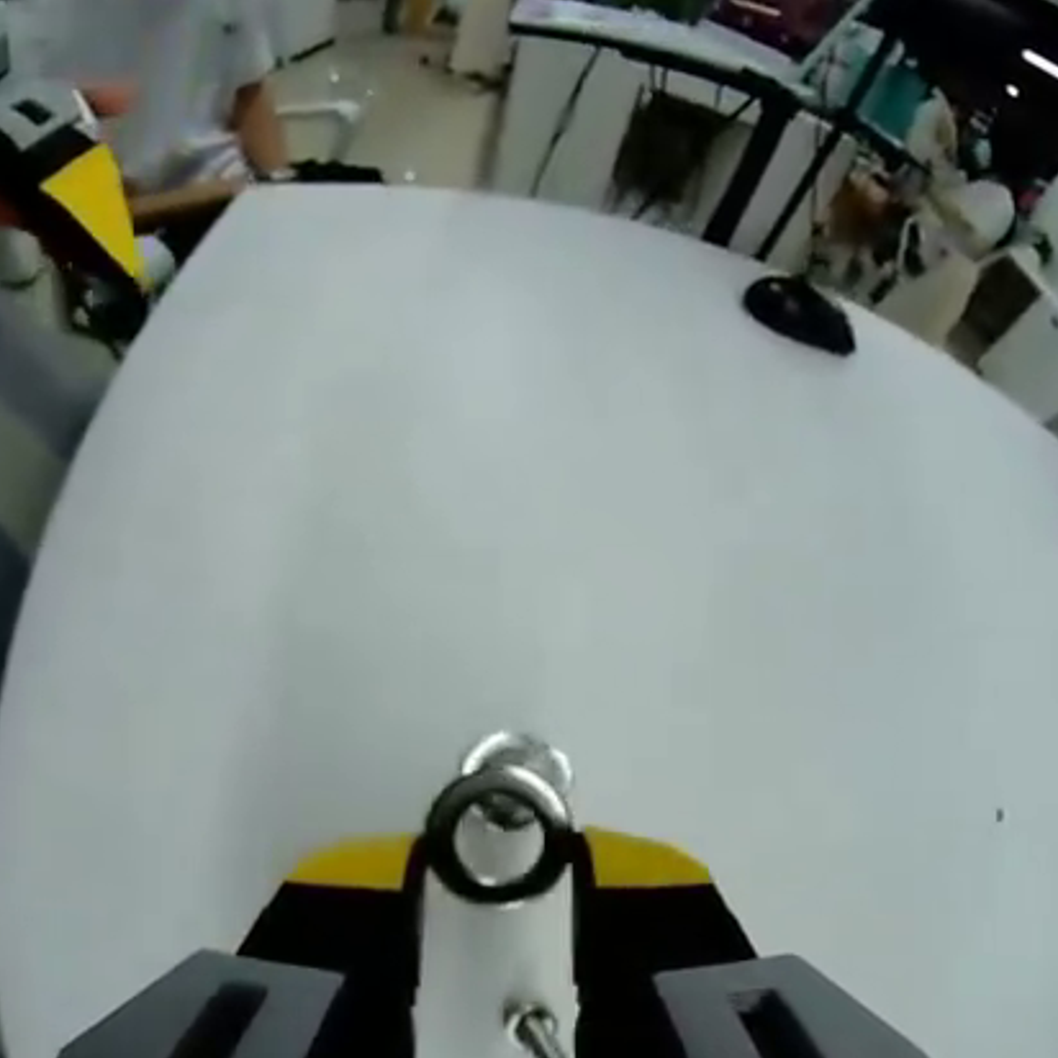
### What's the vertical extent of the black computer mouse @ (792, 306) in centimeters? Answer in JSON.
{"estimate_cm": 3.2}

